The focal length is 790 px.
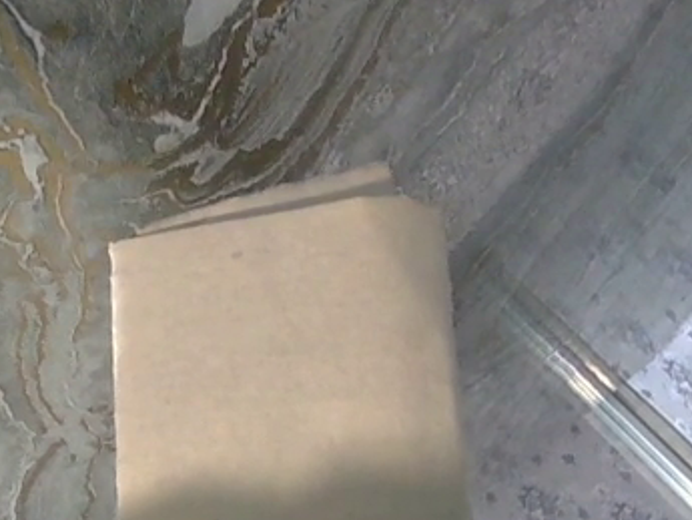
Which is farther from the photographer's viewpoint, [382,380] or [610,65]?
[610,65]

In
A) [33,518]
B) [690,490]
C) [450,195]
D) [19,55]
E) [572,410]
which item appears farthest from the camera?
[690,490]

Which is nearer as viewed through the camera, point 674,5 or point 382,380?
point 382,380

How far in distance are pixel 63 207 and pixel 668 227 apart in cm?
33.5

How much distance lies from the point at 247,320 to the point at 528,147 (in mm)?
159

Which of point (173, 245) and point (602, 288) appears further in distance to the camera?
point (602, 288)

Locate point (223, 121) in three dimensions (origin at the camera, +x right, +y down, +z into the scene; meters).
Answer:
(-0.020, -0.022, 0.125)

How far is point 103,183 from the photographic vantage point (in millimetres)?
117

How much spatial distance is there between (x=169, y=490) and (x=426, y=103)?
0.372 ft

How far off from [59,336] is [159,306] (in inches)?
2.99

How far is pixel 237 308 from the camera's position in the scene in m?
0.067

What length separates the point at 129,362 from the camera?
0.221 feet

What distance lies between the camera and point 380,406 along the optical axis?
0.064 metres

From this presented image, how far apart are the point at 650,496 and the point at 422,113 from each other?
28.13 inches

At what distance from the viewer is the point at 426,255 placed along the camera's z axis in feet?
0.220

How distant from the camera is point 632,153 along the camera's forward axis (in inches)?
10.69

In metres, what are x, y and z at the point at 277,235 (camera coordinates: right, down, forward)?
(-0.006, -0.002, 0.067)

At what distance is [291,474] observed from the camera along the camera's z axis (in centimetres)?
6.4

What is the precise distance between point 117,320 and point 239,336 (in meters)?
0.011

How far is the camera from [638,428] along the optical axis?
0.784 meters

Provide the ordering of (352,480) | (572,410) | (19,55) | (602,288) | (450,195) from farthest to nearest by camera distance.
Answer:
(572,410), (602,288), (450,195), (19,55), (352,480)

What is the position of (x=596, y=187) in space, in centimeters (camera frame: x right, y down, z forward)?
(8.4, -2.4, 27.2)

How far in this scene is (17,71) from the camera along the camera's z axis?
9.4cm
